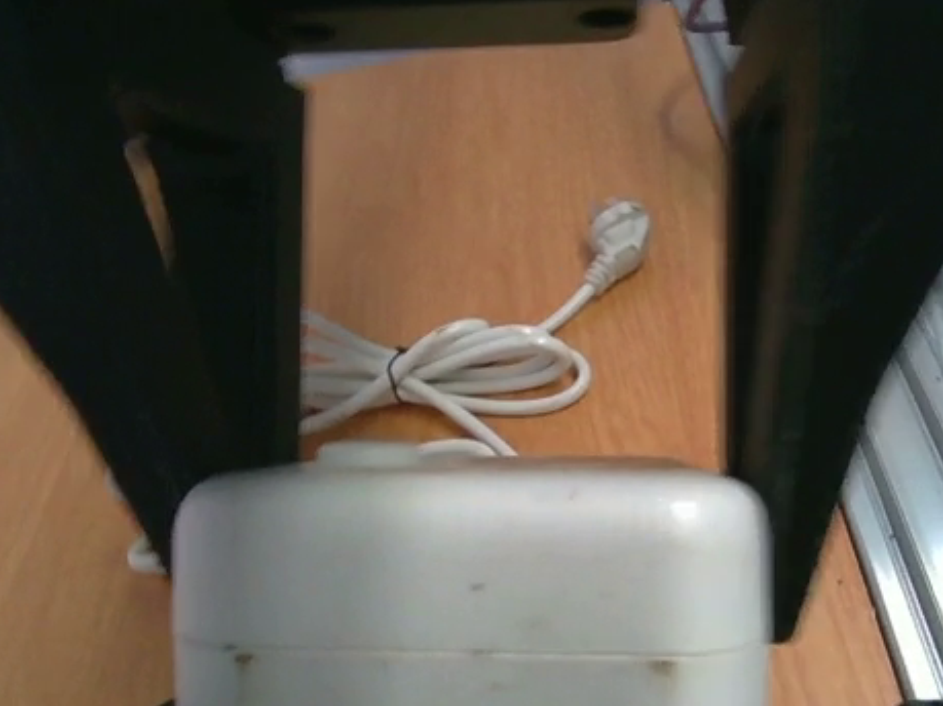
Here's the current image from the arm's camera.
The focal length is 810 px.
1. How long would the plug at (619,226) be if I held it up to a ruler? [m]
0.044
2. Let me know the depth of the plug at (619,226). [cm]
43.2
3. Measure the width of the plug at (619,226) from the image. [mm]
31
